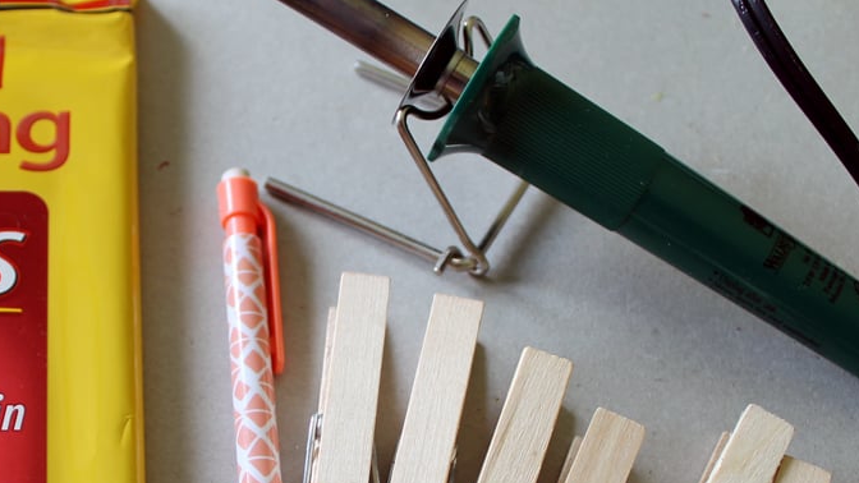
[request] How far into the scene is the pen clip, counting from the camera, in centimetres? Leave out the unit.
[reply] 32.4
[request] what length is the pen clip
Give it in centimetres. Leave out the unit.
[reply] 3.7
[request] how wide would u say the pen clip is
Give it in centimetres. Leave out the unit.
[reply] 0.3
[request] How far does the green plastic handle lie from the point of view of this shot, in centimetres? Leave out the unit.
[reply] 30.0
